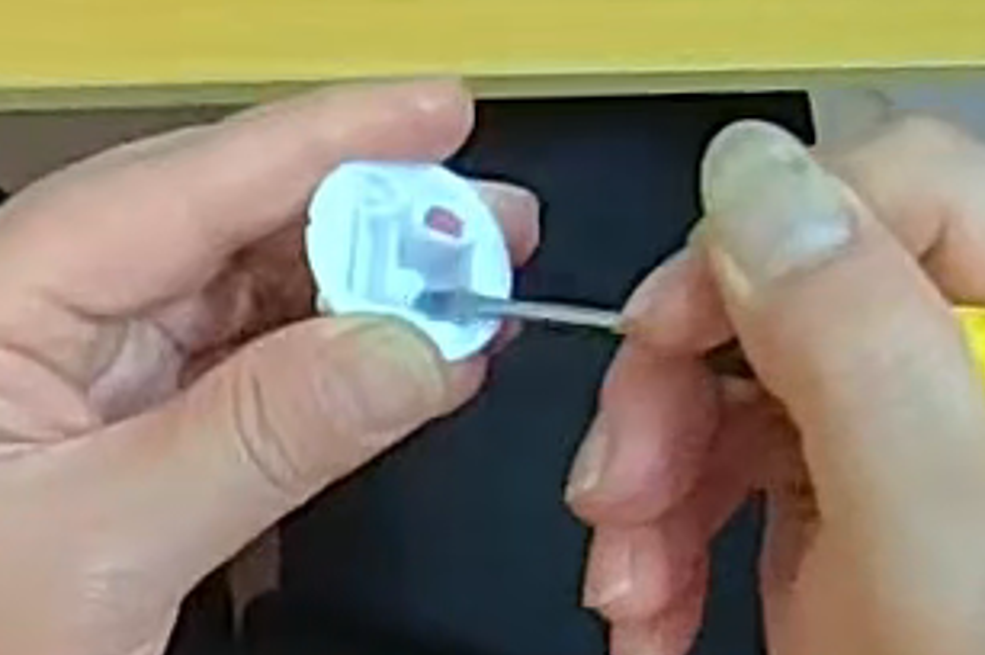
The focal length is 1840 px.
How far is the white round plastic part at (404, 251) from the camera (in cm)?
27.5
